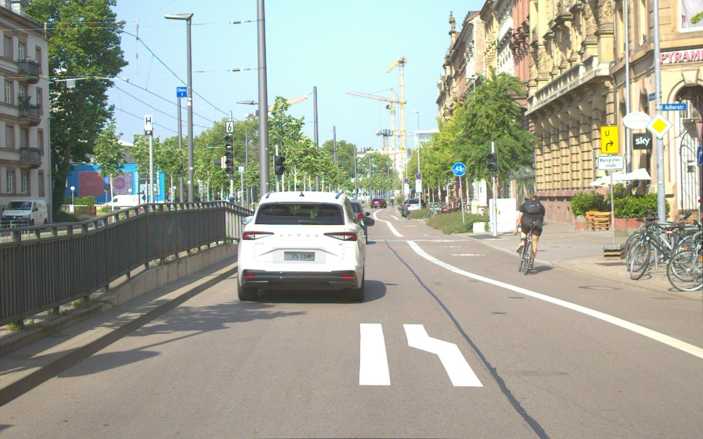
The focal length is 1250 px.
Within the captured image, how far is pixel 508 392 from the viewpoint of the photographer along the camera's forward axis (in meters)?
9.95

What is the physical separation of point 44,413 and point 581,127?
185ft

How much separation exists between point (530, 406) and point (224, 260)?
16285 millimetres

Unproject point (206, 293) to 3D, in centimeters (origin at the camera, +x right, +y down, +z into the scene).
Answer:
(-219, 120, 1928)

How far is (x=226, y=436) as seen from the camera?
26.1 feet

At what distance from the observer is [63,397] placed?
939 centimetres

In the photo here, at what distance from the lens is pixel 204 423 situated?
8436mm

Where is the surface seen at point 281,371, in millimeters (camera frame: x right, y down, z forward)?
(-602, 1372, 11078)

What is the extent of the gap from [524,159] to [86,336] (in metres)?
45.3

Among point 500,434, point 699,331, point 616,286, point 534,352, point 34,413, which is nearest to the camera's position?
point 500,434

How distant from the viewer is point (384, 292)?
19.9 m

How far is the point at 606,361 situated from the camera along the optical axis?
1192 centimetres

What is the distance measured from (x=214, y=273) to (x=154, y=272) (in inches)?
171

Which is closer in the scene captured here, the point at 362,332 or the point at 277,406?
the point at 277,406

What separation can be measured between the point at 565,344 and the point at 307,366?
343 centimetres

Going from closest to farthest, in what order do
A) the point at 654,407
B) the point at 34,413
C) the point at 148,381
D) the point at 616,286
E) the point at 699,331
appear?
the point at 34,413 < the point at 654,407 < the point at 148,381 < the point at 699,331 < the point at 616,286

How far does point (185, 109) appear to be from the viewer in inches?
968

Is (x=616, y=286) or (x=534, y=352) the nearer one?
(x=534, y=352)

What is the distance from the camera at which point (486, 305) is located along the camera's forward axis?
17895 mm

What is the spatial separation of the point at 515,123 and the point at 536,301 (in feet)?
128

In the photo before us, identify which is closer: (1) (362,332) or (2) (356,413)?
(2) (356,413)

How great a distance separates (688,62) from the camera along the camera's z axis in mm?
41498

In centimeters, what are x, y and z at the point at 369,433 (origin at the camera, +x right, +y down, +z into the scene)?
(13, 141, 816)
